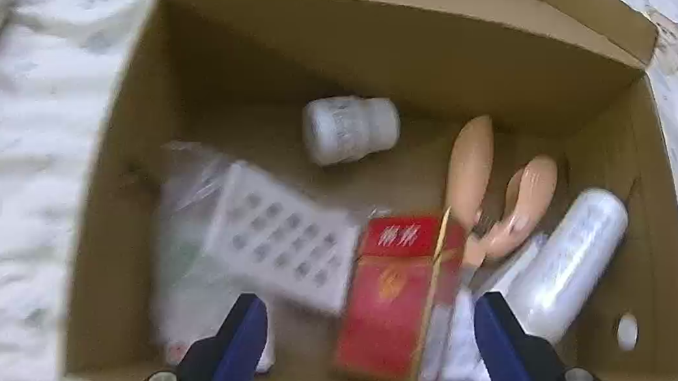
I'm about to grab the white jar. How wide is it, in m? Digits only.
0.039
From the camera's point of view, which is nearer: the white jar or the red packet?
red packet
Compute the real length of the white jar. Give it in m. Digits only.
0.057
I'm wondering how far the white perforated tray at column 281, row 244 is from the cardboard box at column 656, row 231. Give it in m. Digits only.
0.202
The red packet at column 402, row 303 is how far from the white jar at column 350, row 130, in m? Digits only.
0.100
